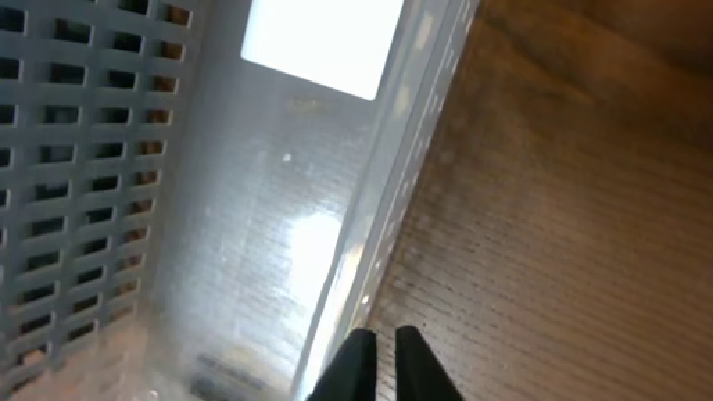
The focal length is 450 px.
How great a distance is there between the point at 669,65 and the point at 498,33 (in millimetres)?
55

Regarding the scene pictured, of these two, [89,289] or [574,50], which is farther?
[89,289]

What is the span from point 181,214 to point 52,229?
5.2 centimetres

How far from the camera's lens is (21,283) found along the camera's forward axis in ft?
0.53

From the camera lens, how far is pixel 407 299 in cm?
18.2

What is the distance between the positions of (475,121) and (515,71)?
0.86 inches

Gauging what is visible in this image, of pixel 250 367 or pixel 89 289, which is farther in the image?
pixel 250 367

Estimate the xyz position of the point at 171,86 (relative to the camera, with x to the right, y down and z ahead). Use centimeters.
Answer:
(-7.5, -4.6, 18.6)

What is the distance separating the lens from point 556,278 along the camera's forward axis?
16.1 cm

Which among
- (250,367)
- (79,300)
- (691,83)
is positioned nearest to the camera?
(691,83)

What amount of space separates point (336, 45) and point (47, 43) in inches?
3.60

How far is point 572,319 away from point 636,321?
0.02 m

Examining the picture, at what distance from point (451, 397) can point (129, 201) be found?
168mm

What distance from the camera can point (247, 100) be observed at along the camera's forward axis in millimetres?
187

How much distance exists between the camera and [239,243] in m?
0.20

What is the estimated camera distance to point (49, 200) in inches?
6.19

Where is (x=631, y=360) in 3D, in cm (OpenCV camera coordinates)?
(10.0, 5.8, 15.8)

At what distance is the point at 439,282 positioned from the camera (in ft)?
0.58

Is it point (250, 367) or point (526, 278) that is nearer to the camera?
point (526, 278)

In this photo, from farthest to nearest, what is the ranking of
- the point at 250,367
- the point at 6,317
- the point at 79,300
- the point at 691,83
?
the point at 250,367 → the point at 79,300 → the point at 6,317 → the point at 691,83

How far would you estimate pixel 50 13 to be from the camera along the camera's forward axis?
5.26 inches

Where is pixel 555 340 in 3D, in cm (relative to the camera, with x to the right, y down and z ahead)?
(7.5, 5.3, 16.6)

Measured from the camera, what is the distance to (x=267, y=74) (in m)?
0.18
